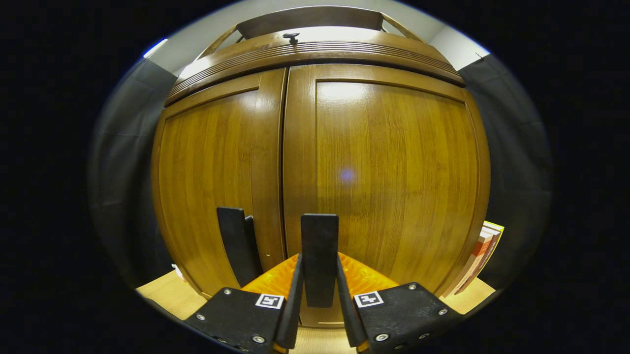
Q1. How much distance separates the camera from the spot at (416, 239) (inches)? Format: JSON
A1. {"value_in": 6.0}

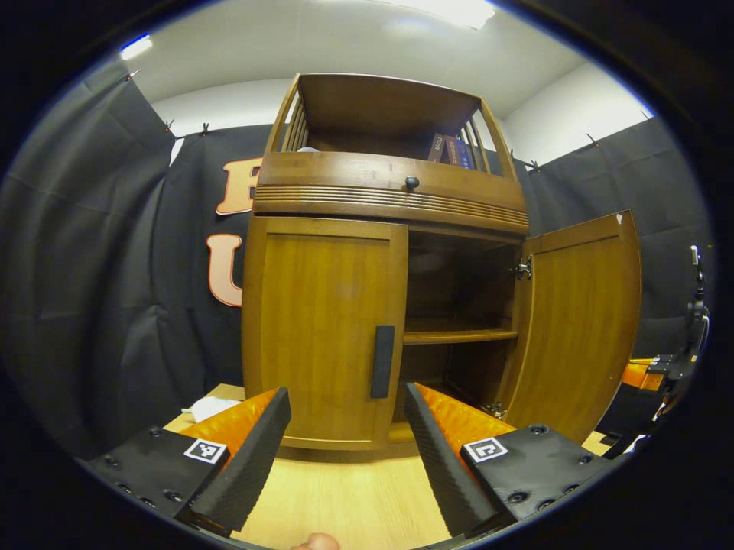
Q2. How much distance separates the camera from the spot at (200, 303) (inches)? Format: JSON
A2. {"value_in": 31.7}

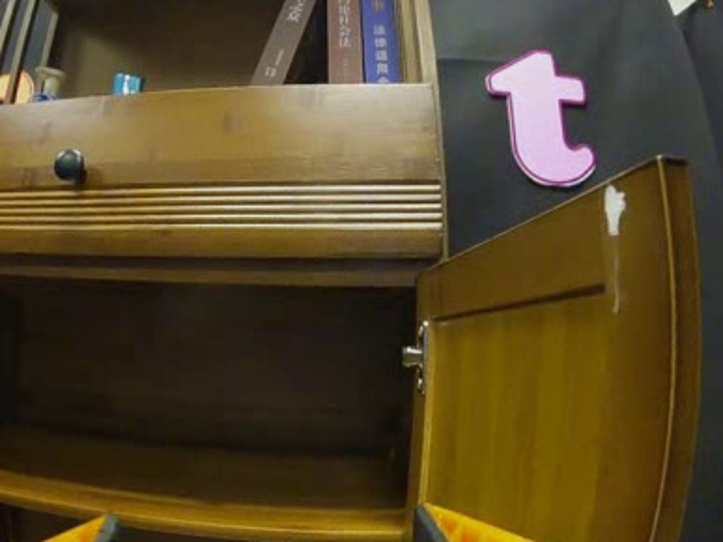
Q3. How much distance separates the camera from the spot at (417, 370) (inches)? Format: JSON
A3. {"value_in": 17.5}

